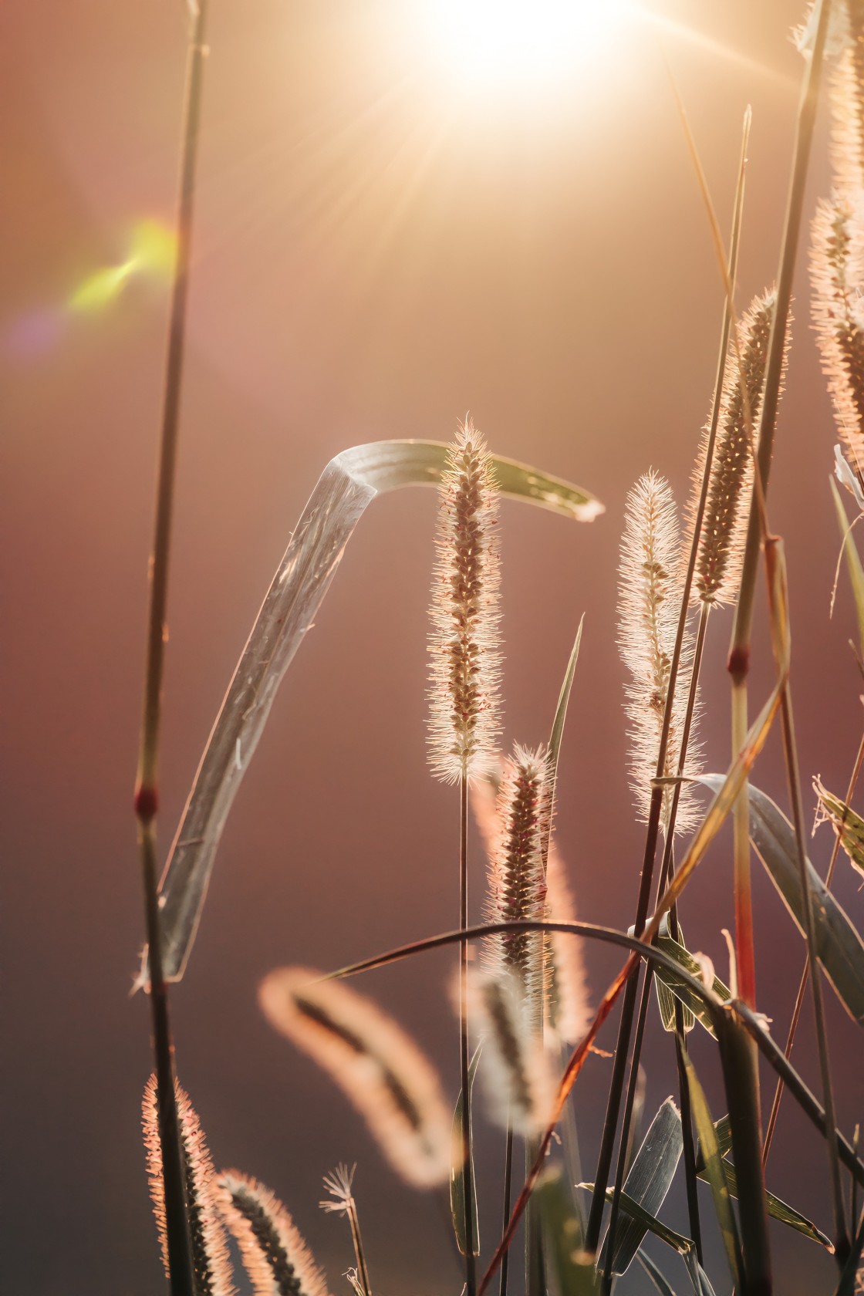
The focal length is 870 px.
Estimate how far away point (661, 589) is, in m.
0.228
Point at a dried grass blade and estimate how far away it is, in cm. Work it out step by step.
Location: (286, 636)
Endpoints: (143, 981), (434, 445)
Size in the image = sqrt((434 - 143)^2 + (981 - 445)^2) = 610 px
Physical size: about 9.1 cm
Depth = focal length * physical size / size in the image = 870 * 9.1 / 610 = 13.0 cm
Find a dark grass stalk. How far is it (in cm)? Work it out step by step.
Location: (663, 737)
Endpoints: (593, 1251), (749, 116)
Size in the image = sqrt((749 - 593)^2 + (1251 - 116)^2) = 1146 px
Physical size: about 22.6 cm
Depth = focal length * physical size / size in the image = 870 * 22.6 / 1146 = 17.2 cm
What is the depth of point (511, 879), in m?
0.181
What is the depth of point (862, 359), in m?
0.157
